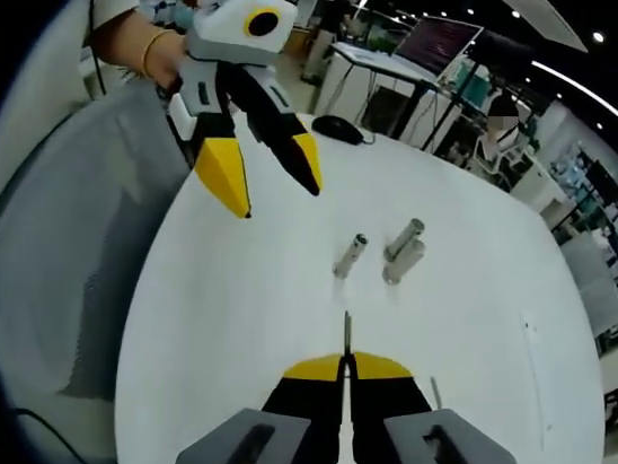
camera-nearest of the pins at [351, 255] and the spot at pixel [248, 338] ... spot at pixel [248, 338]
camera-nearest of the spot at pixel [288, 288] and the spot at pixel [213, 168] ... spot at pixel [213, 168]
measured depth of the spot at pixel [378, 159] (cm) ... 46.1
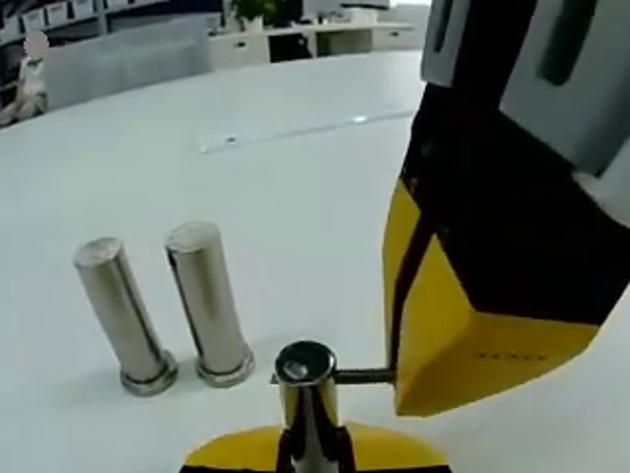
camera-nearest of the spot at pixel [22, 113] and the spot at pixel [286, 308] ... spot at pixel [286, 308]
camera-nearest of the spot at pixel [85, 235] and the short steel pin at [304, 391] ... short steel pin at [304, 391]
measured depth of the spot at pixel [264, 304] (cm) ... 20.4
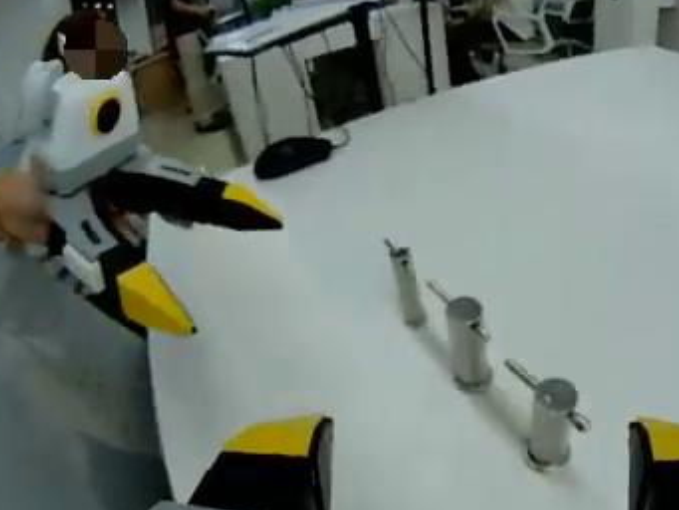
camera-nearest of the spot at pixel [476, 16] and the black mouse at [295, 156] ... black mouse at [295, 156]
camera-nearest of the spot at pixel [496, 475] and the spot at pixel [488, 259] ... spot at pixel [496, 475]
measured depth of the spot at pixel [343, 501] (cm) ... 20.9
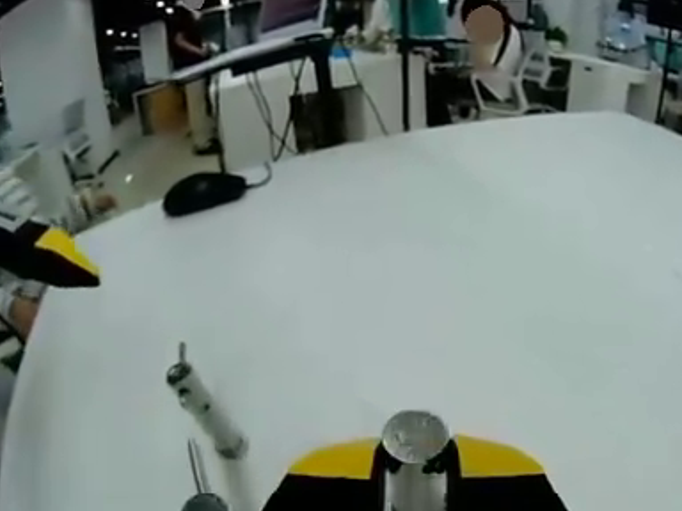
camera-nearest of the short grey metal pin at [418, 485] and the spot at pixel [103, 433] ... short grey metal pin at [418, 485]
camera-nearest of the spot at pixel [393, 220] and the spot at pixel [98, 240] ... spot at pixel [393, 220]
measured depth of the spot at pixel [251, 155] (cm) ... 174.1
